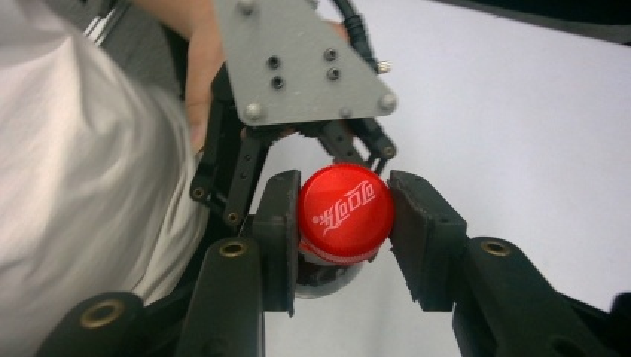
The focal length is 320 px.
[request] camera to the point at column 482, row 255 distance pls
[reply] 66 mm
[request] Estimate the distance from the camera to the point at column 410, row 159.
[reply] 371 mm
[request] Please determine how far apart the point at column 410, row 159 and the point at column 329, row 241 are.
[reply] 307 mm
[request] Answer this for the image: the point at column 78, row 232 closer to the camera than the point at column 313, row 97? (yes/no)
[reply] no
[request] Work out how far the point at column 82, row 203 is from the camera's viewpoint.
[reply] 265 mm
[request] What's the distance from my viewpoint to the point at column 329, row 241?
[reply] 85 mm
